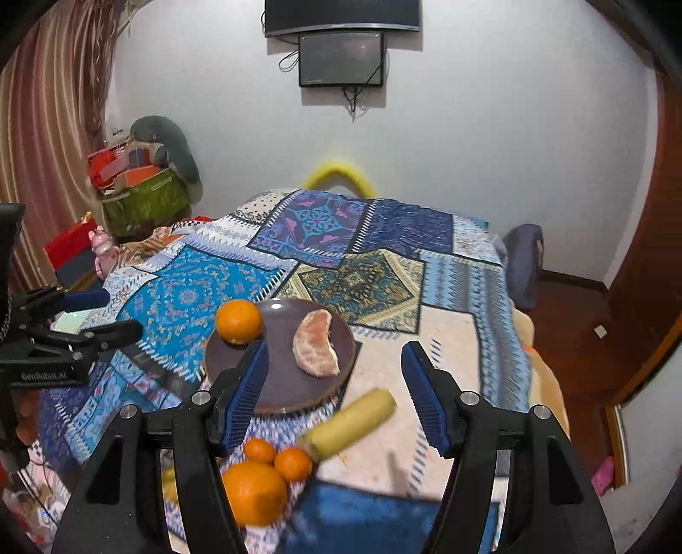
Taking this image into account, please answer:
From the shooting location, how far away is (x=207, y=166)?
1.353 meters

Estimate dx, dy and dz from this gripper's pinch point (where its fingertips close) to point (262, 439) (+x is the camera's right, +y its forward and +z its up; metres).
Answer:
(-0.072, 0.092, -0.120)

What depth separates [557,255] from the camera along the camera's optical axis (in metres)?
1.216

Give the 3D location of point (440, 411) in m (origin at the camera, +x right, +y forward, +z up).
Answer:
(0.034, 0.071, -0.041)

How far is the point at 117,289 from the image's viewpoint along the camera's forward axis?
1.195ft

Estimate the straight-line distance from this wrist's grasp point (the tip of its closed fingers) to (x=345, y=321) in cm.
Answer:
22.4

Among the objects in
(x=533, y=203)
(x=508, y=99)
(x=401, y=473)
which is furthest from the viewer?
(x=533, y=203)

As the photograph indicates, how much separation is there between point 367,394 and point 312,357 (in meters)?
0.077

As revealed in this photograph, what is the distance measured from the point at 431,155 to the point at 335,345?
1.153 meters

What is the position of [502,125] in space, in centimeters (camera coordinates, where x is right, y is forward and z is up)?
(81.5, 90.8, 75.2)

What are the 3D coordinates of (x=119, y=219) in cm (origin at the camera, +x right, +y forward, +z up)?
(-126.6, 115.1, 37.3)

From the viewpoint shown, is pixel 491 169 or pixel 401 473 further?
pixel 491 169

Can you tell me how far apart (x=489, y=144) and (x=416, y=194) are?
48.3 centimetres

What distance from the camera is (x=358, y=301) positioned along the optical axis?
41.6cm

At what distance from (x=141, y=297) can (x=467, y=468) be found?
0.476m

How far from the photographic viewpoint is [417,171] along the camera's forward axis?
46.43 inches

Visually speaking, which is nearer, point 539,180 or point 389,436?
point 389,436

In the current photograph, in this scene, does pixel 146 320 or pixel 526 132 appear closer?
pixel 146 320

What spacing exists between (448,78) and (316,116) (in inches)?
26.36

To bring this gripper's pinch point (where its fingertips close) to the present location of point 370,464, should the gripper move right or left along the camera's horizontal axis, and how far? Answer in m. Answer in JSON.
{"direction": "right", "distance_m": 0.036}

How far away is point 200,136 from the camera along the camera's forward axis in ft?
4.053

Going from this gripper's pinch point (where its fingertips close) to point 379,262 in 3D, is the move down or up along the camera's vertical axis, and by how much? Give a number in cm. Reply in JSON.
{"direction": "up", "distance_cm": 7.1}

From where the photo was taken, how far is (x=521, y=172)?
1016 mm

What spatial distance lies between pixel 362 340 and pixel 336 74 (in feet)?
3.720

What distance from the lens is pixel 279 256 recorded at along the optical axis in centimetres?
50.8

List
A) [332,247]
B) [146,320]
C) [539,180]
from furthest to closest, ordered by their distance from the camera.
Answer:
[539,180] > [332,247] > [146,320]

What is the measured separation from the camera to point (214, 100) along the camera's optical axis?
109.4 centimetres
